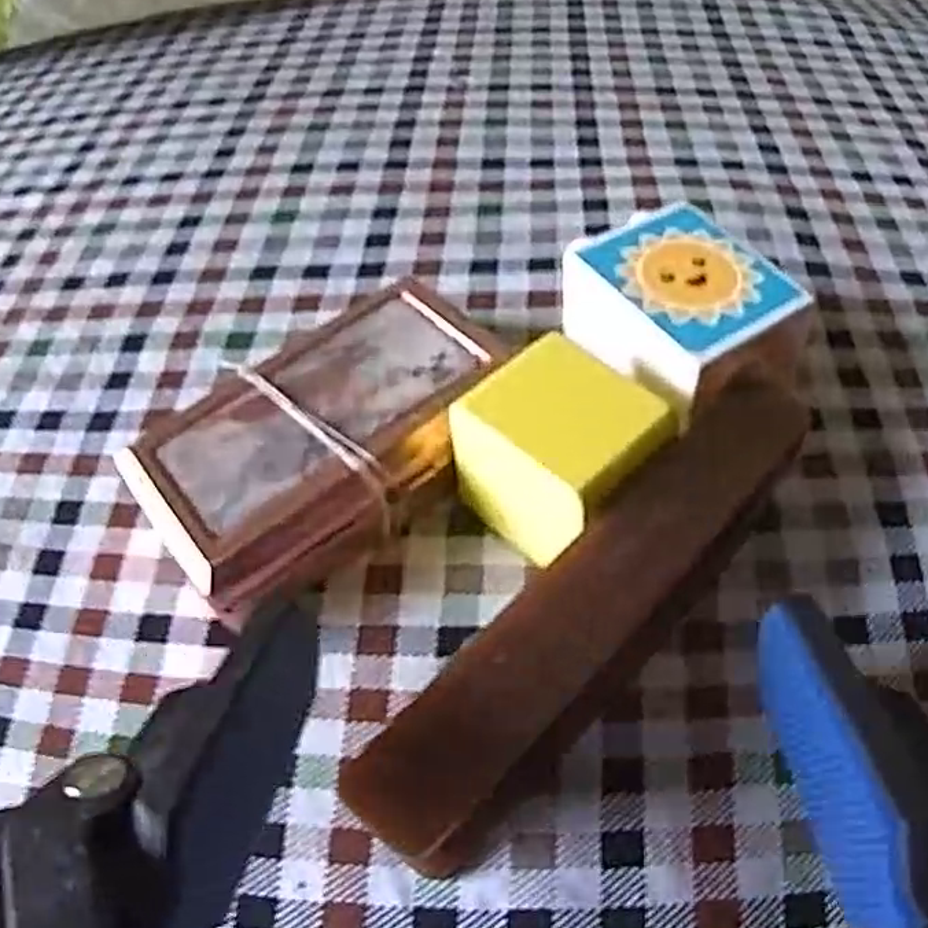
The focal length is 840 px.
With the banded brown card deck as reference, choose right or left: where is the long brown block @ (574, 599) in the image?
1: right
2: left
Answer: 1
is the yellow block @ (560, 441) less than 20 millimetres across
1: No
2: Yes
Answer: 1
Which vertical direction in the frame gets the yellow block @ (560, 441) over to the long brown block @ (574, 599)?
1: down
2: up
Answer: 1
